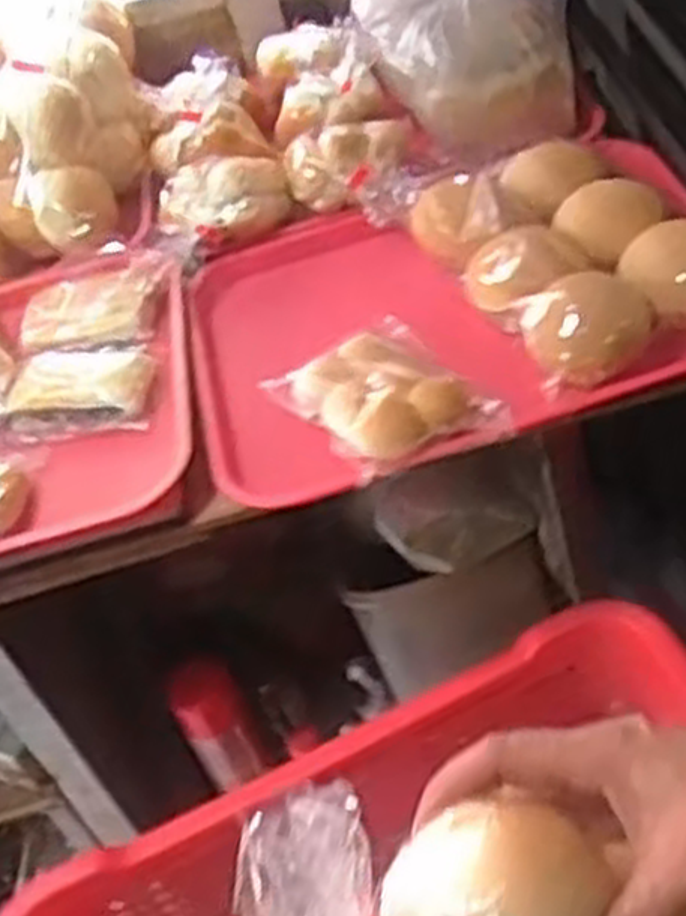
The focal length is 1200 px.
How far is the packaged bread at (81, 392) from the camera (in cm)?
89.4
